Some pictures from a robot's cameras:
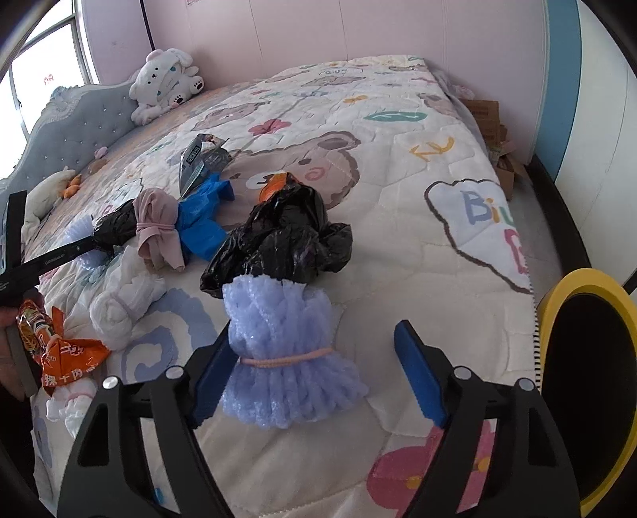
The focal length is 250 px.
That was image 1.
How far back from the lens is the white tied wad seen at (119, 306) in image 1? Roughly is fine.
5 inches

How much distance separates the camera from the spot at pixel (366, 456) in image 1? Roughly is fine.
3 inches

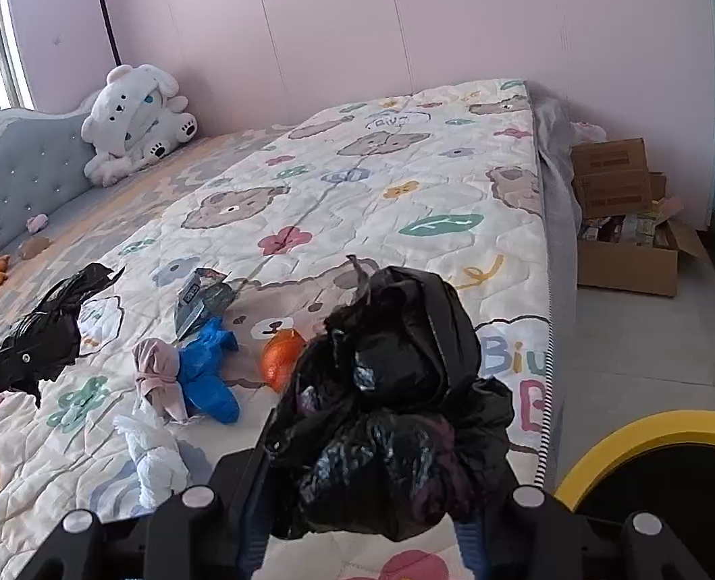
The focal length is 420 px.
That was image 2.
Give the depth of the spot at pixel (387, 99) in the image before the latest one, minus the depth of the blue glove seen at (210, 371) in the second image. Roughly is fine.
3 inches

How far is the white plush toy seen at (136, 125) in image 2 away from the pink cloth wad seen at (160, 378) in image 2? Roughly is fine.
80 inches

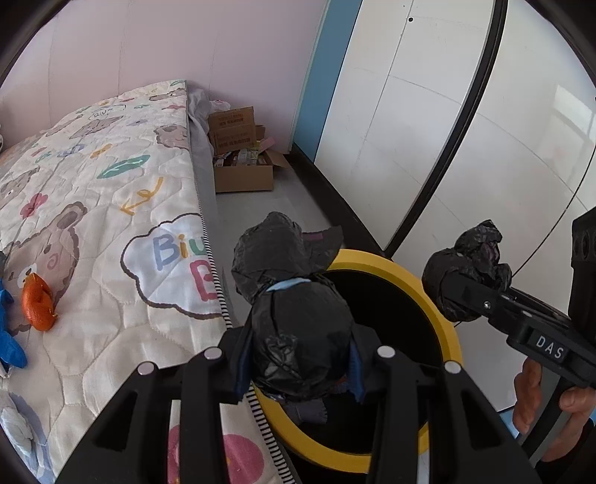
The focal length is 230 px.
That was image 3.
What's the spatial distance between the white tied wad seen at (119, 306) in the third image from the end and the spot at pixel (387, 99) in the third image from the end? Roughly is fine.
22 inches

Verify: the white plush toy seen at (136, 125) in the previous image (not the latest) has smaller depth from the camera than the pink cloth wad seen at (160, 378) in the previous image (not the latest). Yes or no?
No

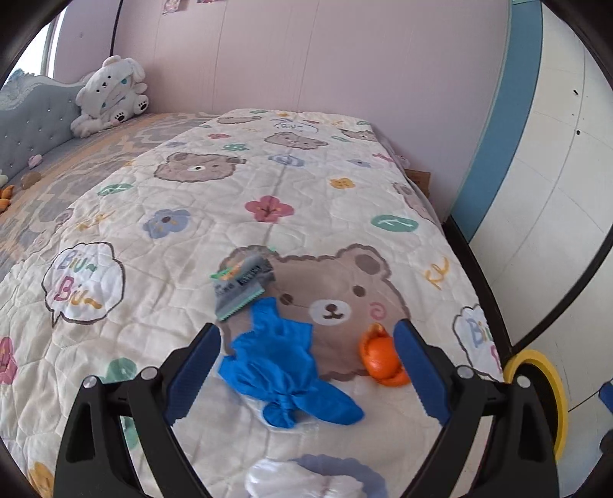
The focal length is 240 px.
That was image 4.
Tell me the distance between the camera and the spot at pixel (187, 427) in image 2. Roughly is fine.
12 inches

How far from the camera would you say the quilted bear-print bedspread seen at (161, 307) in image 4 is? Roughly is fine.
9 inches

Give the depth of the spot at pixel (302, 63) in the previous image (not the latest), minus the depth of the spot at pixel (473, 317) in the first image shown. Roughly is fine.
38 inches

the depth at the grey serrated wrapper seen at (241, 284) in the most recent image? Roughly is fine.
9 inches

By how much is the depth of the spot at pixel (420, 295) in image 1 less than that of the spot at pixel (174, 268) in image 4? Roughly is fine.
5 inches

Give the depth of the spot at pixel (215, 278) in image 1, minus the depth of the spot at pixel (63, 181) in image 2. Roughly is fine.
-63 inches

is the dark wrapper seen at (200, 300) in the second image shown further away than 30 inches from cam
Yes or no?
No

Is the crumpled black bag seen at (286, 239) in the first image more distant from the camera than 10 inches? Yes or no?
No

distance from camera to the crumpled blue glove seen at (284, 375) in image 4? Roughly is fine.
7 inches

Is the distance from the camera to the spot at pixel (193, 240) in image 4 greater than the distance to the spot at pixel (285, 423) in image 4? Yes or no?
Yes

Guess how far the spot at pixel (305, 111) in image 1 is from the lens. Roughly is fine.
18 inches

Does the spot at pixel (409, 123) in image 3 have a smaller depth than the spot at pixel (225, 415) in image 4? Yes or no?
No

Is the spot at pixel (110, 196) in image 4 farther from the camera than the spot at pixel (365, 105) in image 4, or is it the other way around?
The spot at pixel (365, 105) in image 4

